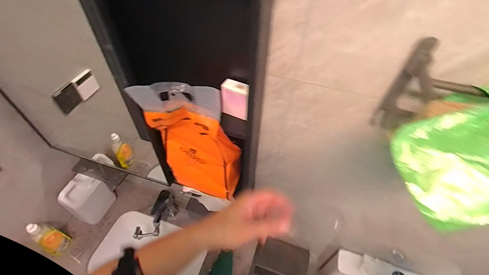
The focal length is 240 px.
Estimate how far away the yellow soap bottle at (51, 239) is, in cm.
90.0
